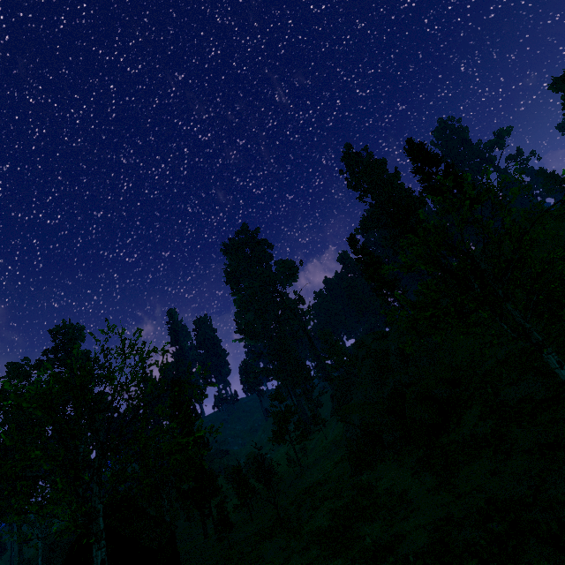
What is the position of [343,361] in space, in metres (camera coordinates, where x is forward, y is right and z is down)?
(60.47, 13.13, 16.91)

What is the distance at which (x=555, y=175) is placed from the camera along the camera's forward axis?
68.3 m

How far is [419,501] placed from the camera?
46.4 ft

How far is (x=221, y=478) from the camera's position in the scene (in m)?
73.1

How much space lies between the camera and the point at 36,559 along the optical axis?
6388cm

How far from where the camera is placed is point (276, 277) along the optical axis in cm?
7369

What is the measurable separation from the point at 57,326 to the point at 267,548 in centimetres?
8390

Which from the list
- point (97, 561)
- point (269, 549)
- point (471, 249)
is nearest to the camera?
point (471, 249)

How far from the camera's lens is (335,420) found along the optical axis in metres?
63.1

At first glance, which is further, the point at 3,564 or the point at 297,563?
the point at 3,564

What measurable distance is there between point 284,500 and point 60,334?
75963mm

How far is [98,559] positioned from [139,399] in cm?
744

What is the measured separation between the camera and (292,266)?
7538 cm

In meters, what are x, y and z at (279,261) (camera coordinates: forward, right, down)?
(75.19, -0.82, -5.52)

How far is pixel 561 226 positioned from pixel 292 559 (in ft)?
99.8

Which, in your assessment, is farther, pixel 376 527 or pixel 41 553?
pixel 41 553

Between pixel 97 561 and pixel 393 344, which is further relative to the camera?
pixel 393 344

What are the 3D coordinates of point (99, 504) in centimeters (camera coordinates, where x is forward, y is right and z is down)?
(1525, -989, 1199)

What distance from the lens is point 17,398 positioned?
44.7 feet

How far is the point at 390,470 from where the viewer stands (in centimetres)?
2117

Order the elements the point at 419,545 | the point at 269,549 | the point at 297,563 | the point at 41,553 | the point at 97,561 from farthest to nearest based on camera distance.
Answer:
the point at 41,553, the point at 269,549, the point at 297,563, the point at 97,561, the point at 419,545

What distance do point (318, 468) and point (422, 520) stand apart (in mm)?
27207

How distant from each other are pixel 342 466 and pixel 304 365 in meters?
39.7
